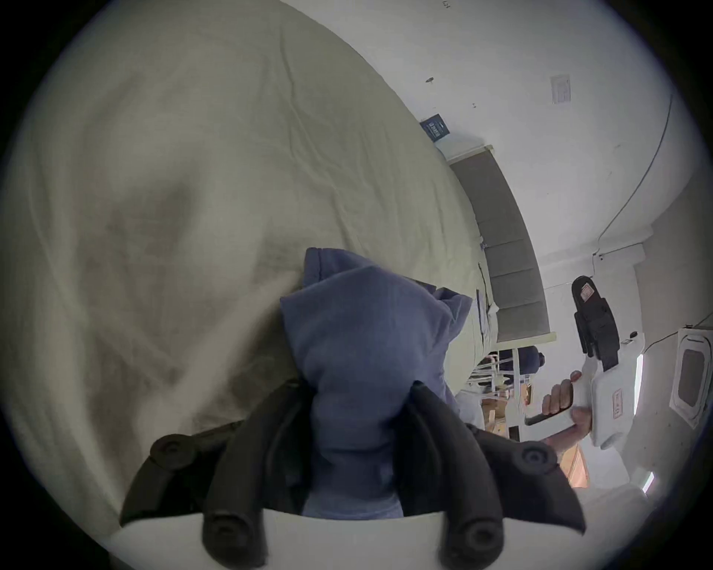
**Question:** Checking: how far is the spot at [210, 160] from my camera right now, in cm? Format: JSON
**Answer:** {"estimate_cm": 8.4}

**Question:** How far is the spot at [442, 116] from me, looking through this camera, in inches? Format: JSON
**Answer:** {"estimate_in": 33.7}

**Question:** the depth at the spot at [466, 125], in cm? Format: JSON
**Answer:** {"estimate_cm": 89.5}

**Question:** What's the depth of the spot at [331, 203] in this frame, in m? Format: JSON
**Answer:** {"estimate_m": 0.158}

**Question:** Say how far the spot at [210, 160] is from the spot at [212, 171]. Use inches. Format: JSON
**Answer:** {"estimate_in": 0.3}

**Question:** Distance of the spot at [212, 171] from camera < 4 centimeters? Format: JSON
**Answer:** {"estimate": false}

